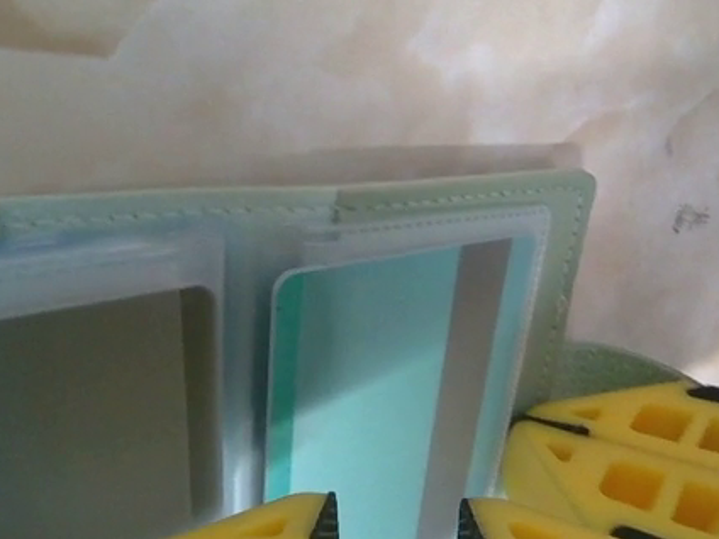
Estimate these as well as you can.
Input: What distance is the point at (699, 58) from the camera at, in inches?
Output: 5.5 in
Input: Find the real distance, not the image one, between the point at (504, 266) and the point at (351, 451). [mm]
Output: 44 mm
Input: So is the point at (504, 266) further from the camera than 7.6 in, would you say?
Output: No
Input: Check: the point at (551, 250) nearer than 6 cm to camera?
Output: No
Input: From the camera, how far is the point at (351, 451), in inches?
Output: 4.6 in
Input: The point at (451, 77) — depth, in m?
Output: 0.109 m
